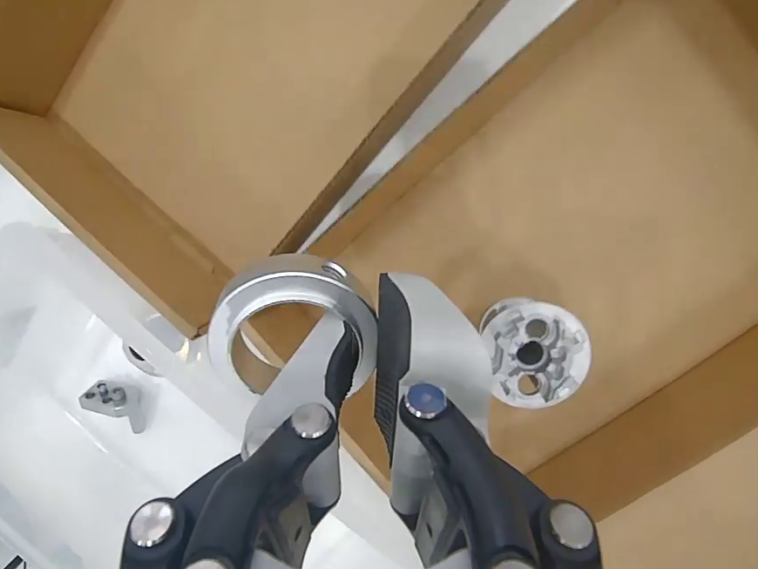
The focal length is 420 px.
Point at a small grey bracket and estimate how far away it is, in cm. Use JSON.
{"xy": [116, 399], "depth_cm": 31.7}
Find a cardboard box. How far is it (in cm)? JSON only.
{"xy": [181, 31], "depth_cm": 27.2}
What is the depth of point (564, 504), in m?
0.072
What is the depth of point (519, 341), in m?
0.225
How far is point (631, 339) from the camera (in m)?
0.255
